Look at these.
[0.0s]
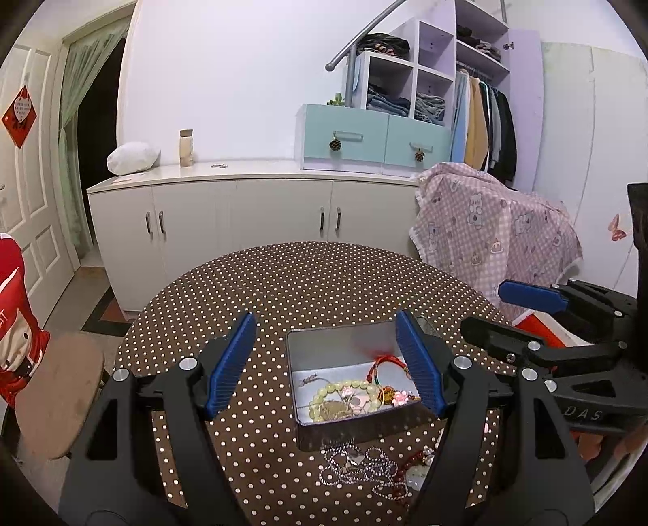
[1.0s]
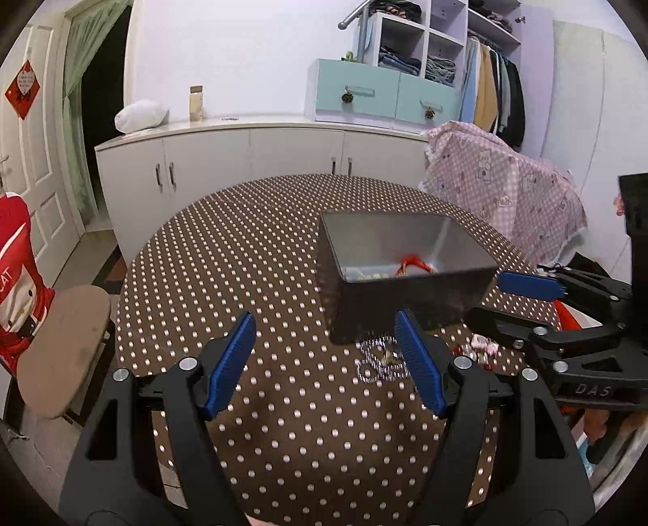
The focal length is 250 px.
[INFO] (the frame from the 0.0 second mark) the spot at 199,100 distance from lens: 105 centimeters
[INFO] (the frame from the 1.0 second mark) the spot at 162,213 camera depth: 95 centimeters
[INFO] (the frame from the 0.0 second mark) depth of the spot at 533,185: 104 centimeters
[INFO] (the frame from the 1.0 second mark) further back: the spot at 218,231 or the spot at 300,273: The spot at 218,231
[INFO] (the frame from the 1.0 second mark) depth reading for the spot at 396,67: 87 centimeters
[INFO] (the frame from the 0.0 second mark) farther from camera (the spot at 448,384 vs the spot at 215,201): The spot at 215,201
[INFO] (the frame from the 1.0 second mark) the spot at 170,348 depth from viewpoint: 16 centimeters
